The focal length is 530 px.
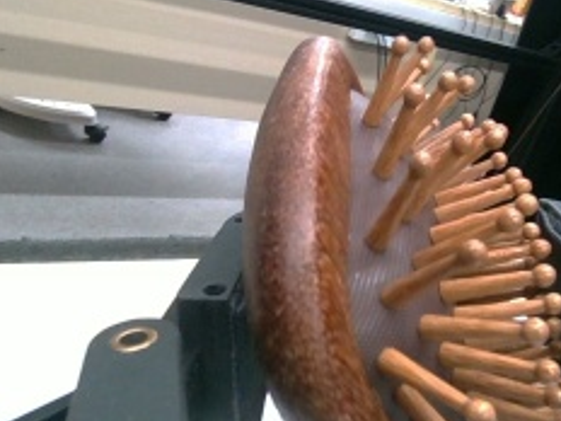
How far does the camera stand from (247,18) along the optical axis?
1.239 m

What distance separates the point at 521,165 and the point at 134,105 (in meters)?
0.973

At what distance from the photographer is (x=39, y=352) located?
0.289 meters

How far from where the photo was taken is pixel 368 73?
1.401 m

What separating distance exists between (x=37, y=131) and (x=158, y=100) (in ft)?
1.970

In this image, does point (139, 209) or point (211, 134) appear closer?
point (139, 209)

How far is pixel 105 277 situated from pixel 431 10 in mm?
1249

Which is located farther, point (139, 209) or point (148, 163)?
point (148, 163)

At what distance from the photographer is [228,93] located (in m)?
1.351

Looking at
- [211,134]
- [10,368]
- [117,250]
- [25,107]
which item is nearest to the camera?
[10,368]

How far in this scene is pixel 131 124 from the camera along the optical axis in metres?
1.916

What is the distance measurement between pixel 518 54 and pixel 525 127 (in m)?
0.196

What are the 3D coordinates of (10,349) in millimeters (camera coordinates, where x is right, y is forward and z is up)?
(-136, 287, -71)

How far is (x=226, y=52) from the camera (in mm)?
1282

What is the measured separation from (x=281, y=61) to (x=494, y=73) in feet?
2.089

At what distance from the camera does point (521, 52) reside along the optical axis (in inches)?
45.47

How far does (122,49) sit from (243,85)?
11.46 inches

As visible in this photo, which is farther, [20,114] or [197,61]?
[20,114]

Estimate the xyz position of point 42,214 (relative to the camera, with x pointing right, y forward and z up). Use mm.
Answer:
(-579, 1375, -9)

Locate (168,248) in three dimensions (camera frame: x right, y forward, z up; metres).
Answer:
(-0.278, 1.372, -0.095)

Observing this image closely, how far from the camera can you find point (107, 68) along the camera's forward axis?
4.052 feet

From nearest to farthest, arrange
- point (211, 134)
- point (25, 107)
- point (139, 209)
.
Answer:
point (139, 209)
point (25, 107)
point (211, 134)

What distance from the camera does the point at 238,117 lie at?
140.1cm
